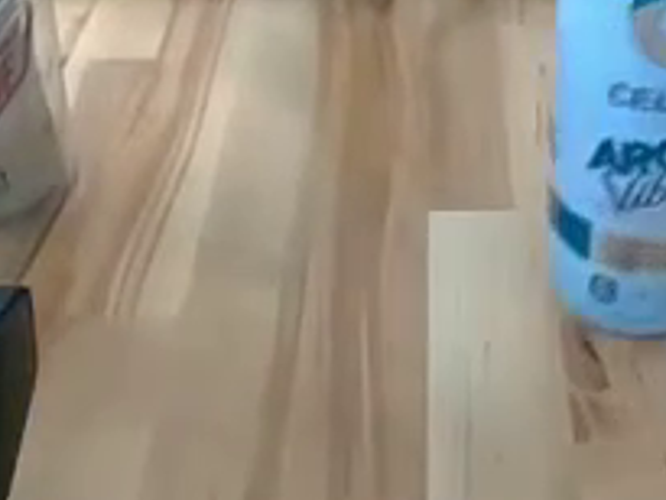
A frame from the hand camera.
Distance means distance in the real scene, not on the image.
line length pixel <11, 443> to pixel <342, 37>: 0.427 m
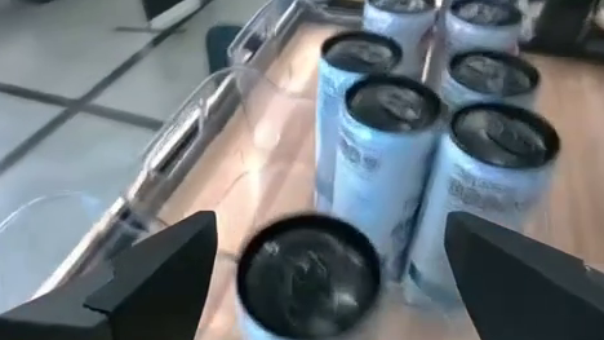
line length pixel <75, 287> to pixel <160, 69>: 2.285 m
